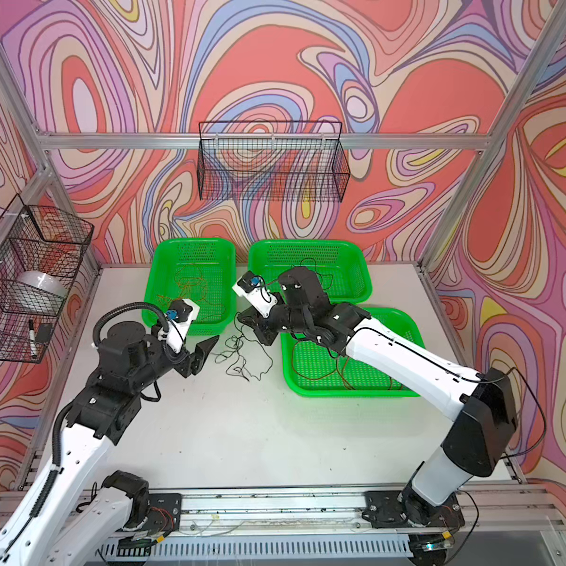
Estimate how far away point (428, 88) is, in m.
0.862
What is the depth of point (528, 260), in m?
0.822
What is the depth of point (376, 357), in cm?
53.7
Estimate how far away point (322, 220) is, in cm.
116.3
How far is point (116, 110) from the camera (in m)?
0.885
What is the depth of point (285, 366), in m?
0.876
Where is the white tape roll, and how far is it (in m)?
(34, 288), 0.707 m
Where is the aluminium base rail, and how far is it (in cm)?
(304, 524), 73.5 cm
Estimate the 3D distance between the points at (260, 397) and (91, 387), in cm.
49.6
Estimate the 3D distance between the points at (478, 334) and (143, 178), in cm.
108.7
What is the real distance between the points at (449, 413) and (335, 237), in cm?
83.4
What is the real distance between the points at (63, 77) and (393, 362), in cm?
95.4
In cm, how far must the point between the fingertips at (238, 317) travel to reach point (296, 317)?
17.3
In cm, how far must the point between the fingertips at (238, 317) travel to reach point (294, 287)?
21.2
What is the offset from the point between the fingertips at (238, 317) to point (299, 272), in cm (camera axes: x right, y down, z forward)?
11.0, -8.9, -16.7
